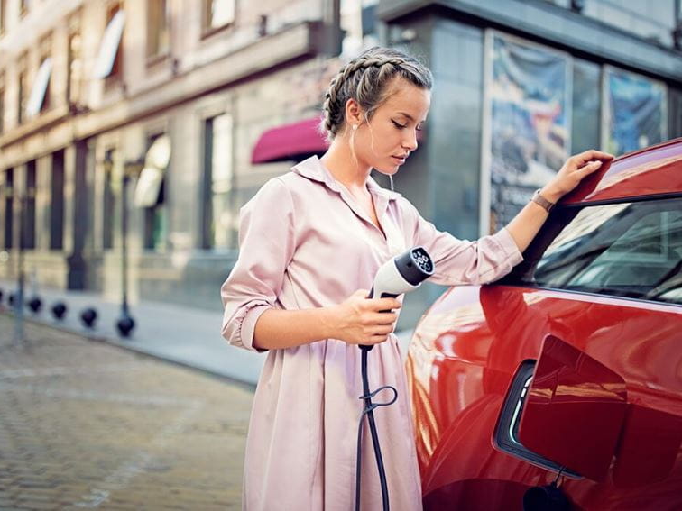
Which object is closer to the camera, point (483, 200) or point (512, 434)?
point (512, 434)

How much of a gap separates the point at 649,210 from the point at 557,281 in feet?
1.11

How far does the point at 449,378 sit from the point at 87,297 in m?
20.4

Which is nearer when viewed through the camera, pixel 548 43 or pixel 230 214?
pixel 548 43

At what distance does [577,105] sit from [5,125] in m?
27.2

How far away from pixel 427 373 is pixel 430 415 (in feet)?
0.49

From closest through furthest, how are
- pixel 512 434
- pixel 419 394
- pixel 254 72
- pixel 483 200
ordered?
1. pixel 512 434
2. pixel 419 394
3. pixel 483 200
4. pixel 254 72

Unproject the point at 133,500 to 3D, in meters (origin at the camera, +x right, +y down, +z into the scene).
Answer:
(-1.20, 1.42, 4.06)

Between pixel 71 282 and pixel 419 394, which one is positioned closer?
pixel 419 394

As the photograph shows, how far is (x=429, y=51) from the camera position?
1105 centimetres

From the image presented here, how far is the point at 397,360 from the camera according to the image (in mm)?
1881

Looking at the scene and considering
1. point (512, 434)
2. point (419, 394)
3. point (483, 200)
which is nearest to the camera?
point (512, 434)

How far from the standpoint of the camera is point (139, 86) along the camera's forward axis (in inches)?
754

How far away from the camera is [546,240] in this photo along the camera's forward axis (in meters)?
2.19

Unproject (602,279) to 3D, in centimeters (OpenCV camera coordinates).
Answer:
(75, 7, 201)

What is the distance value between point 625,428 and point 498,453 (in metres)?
0.35

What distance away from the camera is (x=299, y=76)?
13.4 metres

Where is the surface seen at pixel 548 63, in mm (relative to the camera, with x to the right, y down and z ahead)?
(3680, -3401, 12337)

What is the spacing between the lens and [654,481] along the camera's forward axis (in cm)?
134

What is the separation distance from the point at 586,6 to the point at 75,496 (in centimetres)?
1219

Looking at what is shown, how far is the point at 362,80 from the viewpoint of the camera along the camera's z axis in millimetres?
1816

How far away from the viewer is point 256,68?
46.9 ft

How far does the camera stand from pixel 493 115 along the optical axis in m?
11.8
